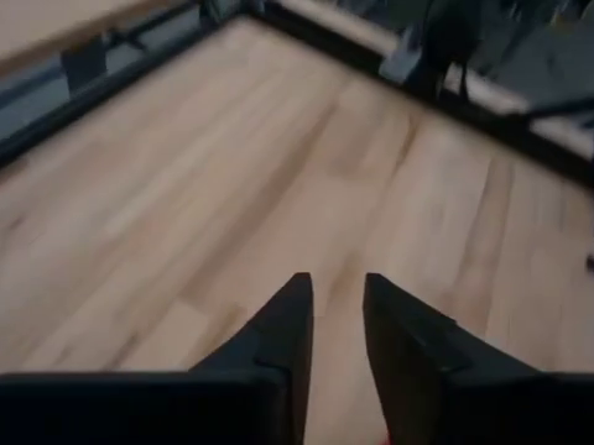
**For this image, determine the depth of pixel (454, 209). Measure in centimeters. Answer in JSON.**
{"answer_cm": 57.8}

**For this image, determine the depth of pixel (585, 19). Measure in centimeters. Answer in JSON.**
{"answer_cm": 337.9}

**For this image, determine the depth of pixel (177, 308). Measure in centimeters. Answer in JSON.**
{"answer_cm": 40.4}

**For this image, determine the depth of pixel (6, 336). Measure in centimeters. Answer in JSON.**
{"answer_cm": 35.7}

